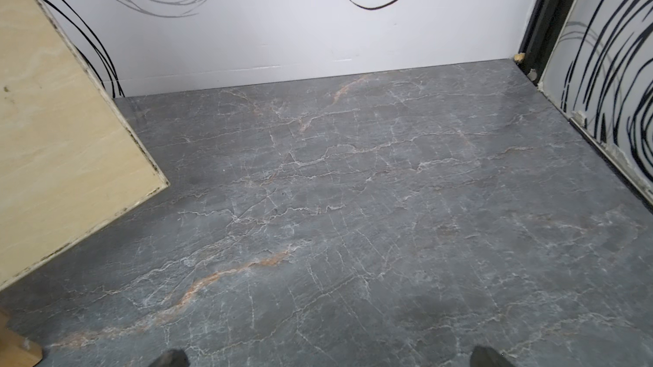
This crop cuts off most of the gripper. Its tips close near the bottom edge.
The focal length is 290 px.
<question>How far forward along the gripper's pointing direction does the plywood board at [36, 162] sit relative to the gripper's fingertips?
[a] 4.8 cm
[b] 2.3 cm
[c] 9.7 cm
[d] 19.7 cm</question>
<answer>c</answer>
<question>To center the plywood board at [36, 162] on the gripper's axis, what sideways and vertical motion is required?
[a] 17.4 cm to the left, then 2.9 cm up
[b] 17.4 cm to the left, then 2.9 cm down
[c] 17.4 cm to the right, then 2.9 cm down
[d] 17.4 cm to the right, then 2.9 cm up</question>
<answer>a</answer>
